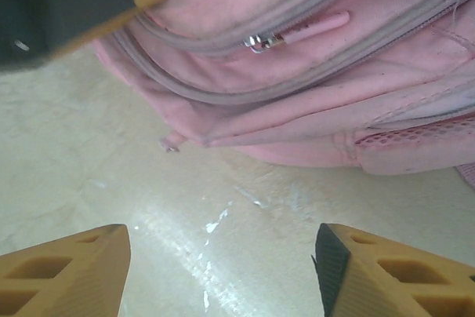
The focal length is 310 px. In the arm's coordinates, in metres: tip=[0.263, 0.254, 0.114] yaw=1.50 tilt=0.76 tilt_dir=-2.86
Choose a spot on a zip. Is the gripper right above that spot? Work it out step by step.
Zip: pixel (235, 38)
Going straight down, the gripper lands at: (277, 219)
Error right in the image: about -0.002 m
Error up in the image: about 0.079 m
Image right, in the arm's axes = (cos(yaw), sin(yaw)) = (cos(1.50), sin(1.50)) = (0.071, 0.997)
Image up, in the arm's axes = (-sin(yaw), cos(yaw)) = (-0.997, 0.071)
Move = error right * image right + error up * image up = -0.002 * (0.071, 0.997) + 0.079 * (-0.997, 0.071) = (-0.079, 0.004) m
New position = tip + move = (0.263, 0.254) + (-0.079, 0.004) = (0.184, 0.258) m
Length of the move = sqrt((-0.079)^2 + 0.004^2) = 0.079 m
Lined up (within 0.02 m)? 0.079 >= 0.02, so no
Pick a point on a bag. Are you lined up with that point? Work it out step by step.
Bag: pixel (313, 53)
Going straight down, the gripper lands at: (277, 219)
Error right in the image: about 0.030 m
Error up in the image: about 0.070 m
Image right, in the arm's axes = (cos(yaw), sin(yaw)) = (cos(1.50), sin(1.50)) = (0.071, 0.997)
Image up, in the arm's axes = (-sin(yaw), cos(yaw)) = (-0.997, 0.071)
Move = error right * image right + error up * image up = 0.030 * (0.071, 0.997) + 0.070 * (-0.997, 0.071) = (-0.068, 0.035) m
New position = tip + move = (0.263, 0.254) + (-0.068, 0.035) = (0.195, 0.289) m
Length of the move = sqrt((-0.068)^2 + 0.035^2) = 0.076 m
Lined up (within 0.02 m)? 0.076 >= 0.02, so no
